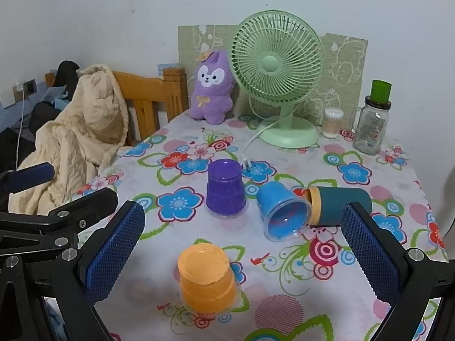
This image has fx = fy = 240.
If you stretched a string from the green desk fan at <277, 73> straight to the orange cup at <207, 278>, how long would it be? 40.1 cm
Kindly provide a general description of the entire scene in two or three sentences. A table with a colourful floral covering stands against a pale wall, holding several cups, a green fan, a purple figure with a rabbit-like face and a clear container with a green lid. To the left, a cream-coloured cloth is draped near a wooden piece of furniture, with dark items behind it. The black jaws of a gripper, fitted with blue textured pads, extend into the foreground from both sides.
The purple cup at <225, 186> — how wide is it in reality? 5.9 cm
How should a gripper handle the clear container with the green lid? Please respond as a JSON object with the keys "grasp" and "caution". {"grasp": "Close the jaws gently around the clear body and keep the container upright while lifting.", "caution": "Avoid lifting it by the green lid, which may come off, and use moderate force in case the body is glass."}
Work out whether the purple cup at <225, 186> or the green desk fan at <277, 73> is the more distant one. The green desk fan
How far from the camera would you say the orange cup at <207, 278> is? 19.8 cm
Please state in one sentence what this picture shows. The picture shows a robotic gripper facing a table with a floral covering, on which there are several colourful cups, a green fan, a purple plush-like figure and a clear container with a green lid.
